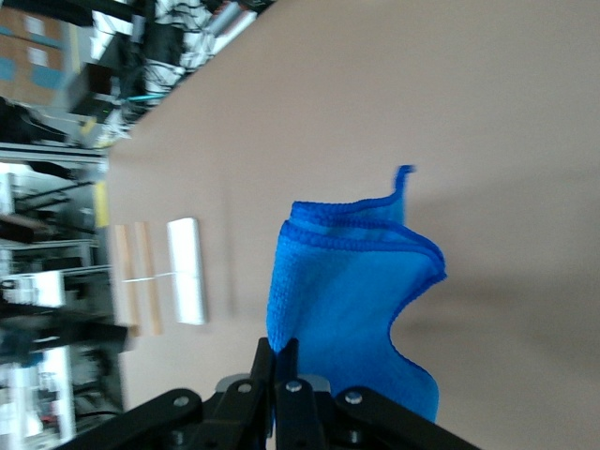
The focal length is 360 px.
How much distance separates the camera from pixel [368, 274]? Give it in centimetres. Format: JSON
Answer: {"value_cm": 15.4}
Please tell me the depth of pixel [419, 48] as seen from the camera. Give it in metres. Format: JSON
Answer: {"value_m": 0.424}
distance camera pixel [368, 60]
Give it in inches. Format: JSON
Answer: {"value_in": 18.7}
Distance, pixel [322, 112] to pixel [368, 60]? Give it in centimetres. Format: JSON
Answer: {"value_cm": 9.7}
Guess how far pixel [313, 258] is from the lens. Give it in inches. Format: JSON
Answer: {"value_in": 5.8}
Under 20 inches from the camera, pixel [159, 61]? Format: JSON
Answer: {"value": false}
